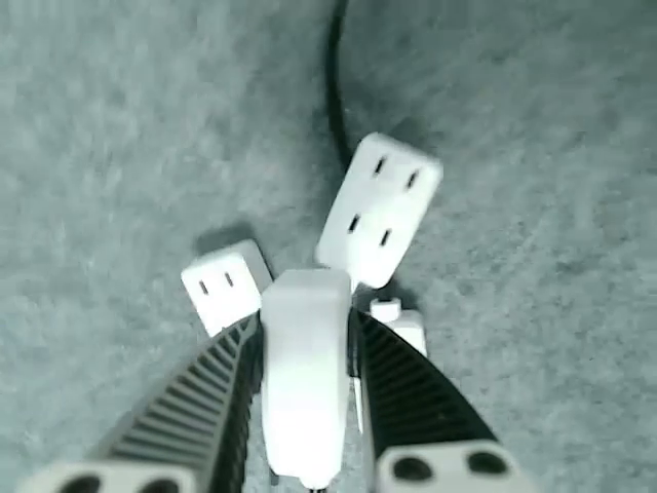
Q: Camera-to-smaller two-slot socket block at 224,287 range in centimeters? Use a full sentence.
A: From the lens, the smaller two-slot socket block at 224,287 is about 18.6 centimetres away.
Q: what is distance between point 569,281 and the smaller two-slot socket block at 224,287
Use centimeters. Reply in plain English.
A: Straight-line distance, point 569,281 to the smaller two-slot socket block at 224,287: 13.3 centimetres.
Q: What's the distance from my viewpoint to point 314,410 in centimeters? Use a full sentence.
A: The range from the camera to point 314,410 is 12.5 centimetres.
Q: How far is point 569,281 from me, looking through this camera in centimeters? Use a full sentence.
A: The depth of point 569,281 is 17.4 centimetres.
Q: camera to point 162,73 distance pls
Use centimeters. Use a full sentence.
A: Seen from the camera, point 162,73 lies at a depth of 18.0 centimetres.
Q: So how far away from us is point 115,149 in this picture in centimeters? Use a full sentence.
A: From where the picture was taken, point 115,149 is about 18.9 centimetres away.
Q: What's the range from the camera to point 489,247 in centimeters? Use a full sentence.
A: The z-distance from the camera to point 489,247 is 17.5 centimetres.
